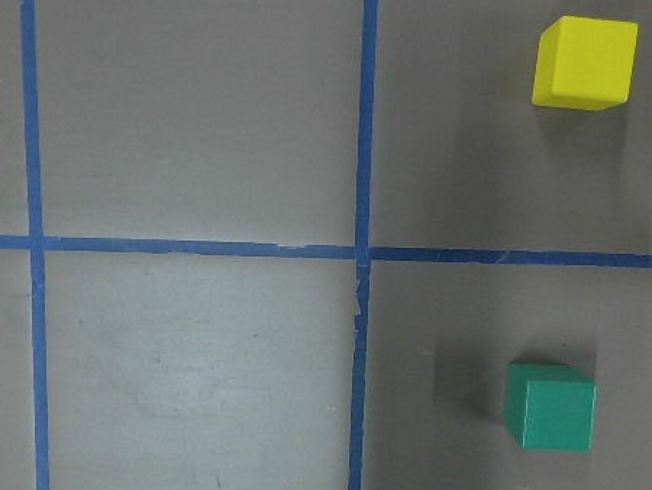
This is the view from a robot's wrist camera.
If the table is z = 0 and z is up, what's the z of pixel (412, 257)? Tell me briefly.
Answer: Its height is 0.0 centimeters.
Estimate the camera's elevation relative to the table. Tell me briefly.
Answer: It's 49.1 centimeters up.
